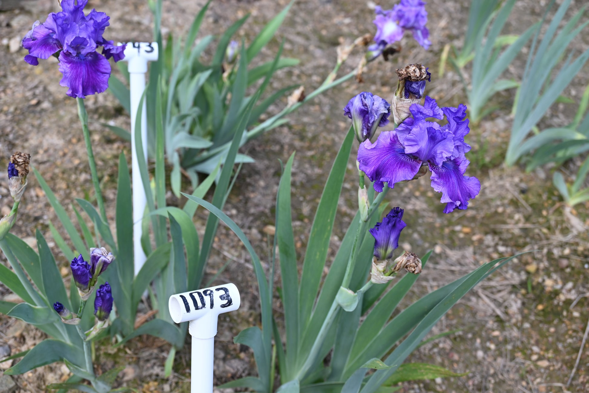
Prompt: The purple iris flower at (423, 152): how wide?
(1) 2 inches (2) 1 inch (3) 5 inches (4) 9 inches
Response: 3

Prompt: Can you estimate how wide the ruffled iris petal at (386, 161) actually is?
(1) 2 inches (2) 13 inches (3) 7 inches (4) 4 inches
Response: 1

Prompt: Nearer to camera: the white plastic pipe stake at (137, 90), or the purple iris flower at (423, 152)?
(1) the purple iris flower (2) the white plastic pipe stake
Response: 1

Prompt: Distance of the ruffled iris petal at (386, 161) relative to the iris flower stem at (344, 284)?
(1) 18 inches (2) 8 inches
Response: 2

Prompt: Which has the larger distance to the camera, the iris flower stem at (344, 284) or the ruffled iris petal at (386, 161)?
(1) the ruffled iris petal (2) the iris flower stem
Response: 2

